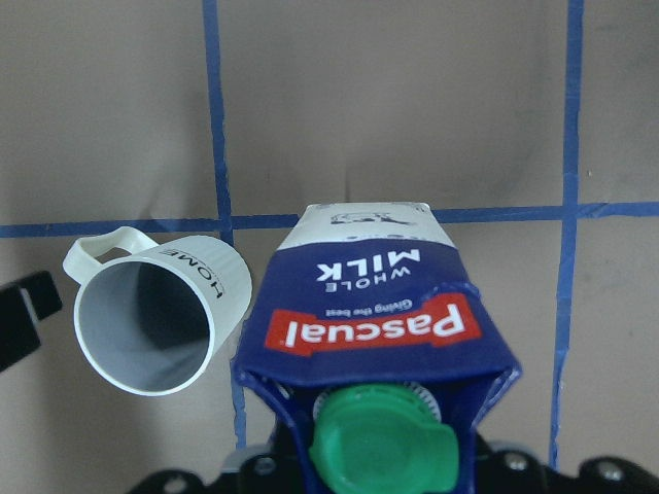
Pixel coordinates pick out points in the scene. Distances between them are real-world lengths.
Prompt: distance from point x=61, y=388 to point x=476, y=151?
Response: 14.6 inches

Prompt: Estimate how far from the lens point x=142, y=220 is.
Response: 14.0 inches

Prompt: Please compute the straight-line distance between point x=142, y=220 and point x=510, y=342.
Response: 11.2 inches

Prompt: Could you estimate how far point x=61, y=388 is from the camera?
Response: 15.2 inches

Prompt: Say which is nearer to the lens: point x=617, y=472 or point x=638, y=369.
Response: Point x=617, y=472

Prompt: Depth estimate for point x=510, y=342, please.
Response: 13.7 inches

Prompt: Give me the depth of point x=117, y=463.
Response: 15.6 inches

